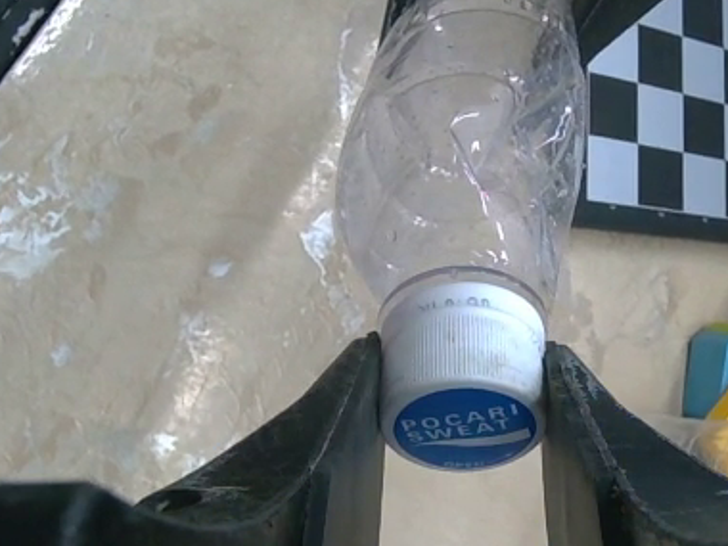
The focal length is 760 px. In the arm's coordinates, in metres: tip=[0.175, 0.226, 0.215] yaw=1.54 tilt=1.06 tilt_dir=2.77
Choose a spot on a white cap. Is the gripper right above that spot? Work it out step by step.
White cap: at (460, 340)
Spot straight below the gripper: (225, 347)
Gap right in the image ≈ -0.013 m (measured in the arm's xy plane; from this camera angle, the point appears right of the landing spot)
Gap up in the image ≈ 0.004 m
Image right, in the arm's axes = (cos(yaw), sin(yaw)) = (cos(1.54), sin(1.54)) = (0.031, 1.000)
Image up, in the arm's axes = (-sin(yaw), cos(yaw)) = (-1.000, 0.031)
Move = gap right · image right + gap up · image up = -0.013 · (0.031, 1.000) + 0.004 · (-1.000, 0.031) = (-0.004, -0.013) m
Target = tip + move = (0.175, 0.226) + (-0.004, -0.013) = (0.171, 0.213) m
Length of the move = √((-0.004)² + (-0.013)²) = 0.014 m
Lined up (within 0.02 m)? 0.014 < 0.02, so yes
